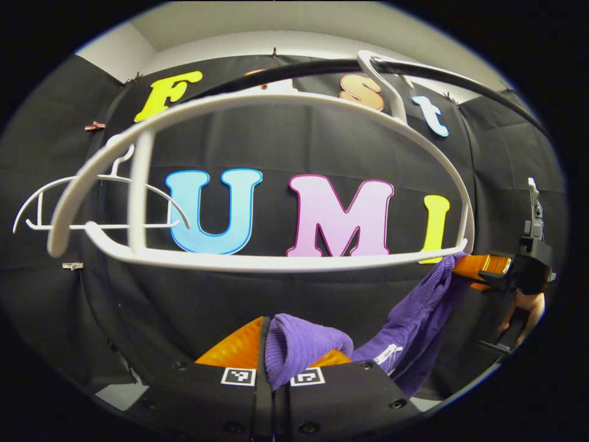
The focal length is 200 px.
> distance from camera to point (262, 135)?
563 mm.
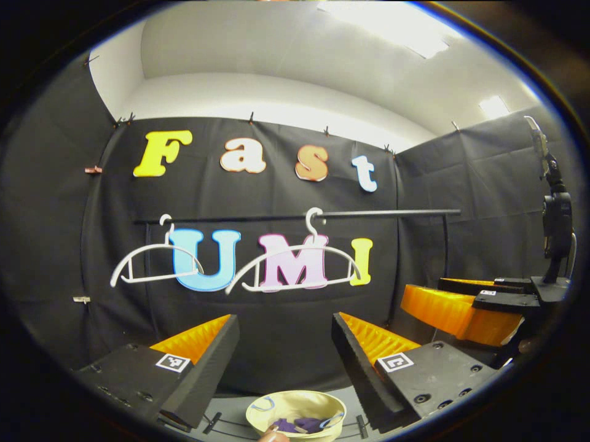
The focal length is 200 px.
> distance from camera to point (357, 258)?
1021 mm.
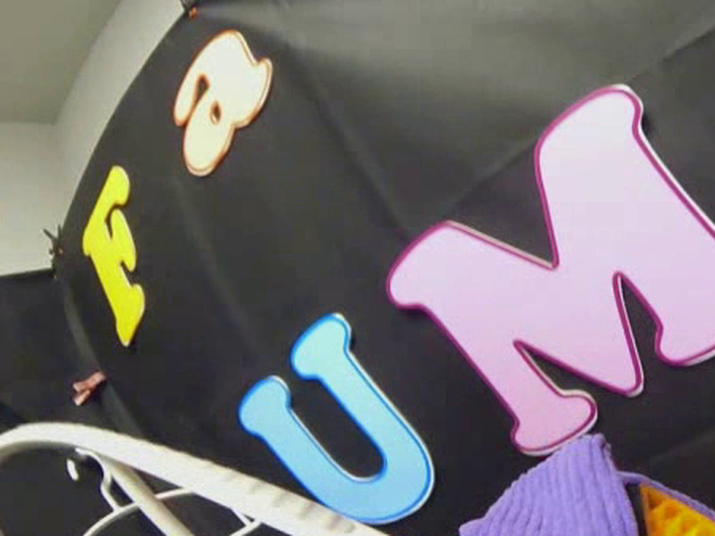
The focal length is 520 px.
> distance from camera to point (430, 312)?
546 mm.
